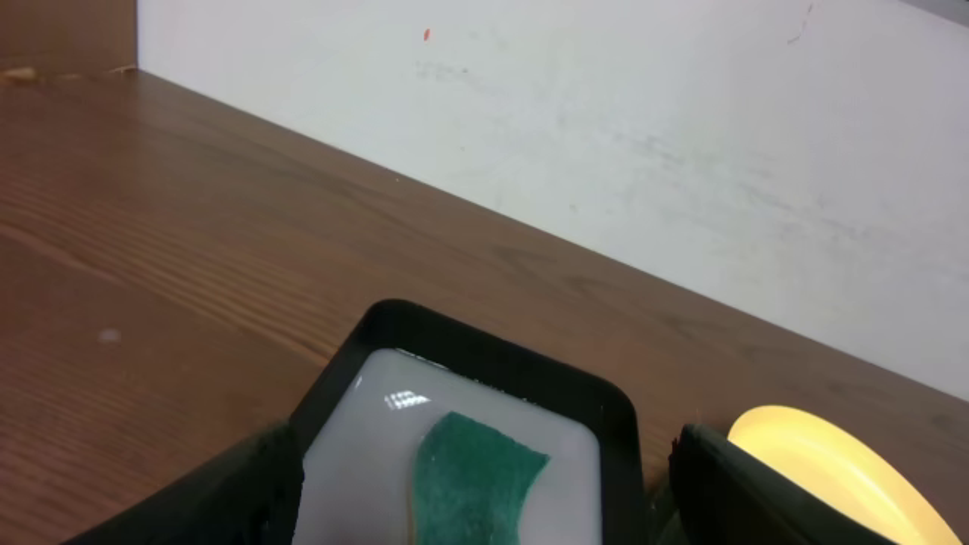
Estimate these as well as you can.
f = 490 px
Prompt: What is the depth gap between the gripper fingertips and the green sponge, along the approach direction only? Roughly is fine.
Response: Roughly 0.11 metres.

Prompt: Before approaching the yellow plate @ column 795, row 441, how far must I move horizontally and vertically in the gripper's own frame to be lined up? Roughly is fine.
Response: 0.23 metres to the right, 0.20 metres down.

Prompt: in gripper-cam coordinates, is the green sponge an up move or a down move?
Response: Down.

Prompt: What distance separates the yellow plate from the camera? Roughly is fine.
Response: Roughly 0.37 metres.

